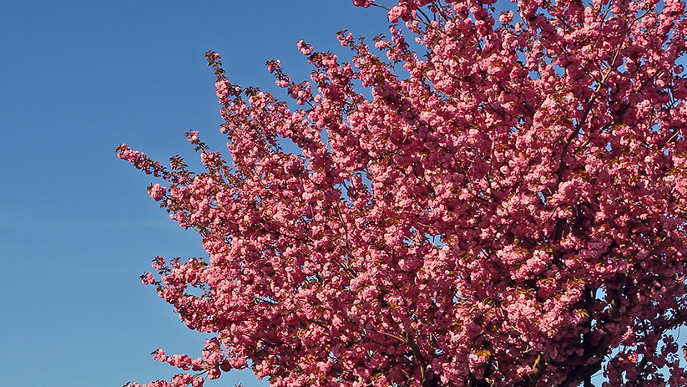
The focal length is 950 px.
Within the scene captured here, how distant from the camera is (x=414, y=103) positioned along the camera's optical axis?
1229 cm

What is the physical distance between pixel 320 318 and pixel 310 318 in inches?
5.7

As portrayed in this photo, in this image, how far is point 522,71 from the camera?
40.4ft

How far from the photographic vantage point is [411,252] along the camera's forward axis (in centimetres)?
1184

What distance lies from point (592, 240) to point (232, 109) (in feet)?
17.5

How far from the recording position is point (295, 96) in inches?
534

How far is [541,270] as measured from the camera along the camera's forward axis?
11.7m

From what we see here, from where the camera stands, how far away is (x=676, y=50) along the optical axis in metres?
12.9

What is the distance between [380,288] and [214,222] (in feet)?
9.66

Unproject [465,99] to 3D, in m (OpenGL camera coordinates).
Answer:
(1.52, 1.16, -12.05)

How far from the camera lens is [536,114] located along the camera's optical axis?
11481 mm

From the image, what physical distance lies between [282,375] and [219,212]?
99.2 inches

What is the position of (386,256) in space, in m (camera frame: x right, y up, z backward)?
(0.54, -0.80, -11.91)

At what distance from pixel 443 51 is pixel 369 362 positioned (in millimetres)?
4185

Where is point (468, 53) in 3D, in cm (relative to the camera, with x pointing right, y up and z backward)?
(154, 170, -1196)

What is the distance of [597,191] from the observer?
1187 cm

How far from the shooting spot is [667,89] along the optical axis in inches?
505

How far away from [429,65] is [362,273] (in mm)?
2949
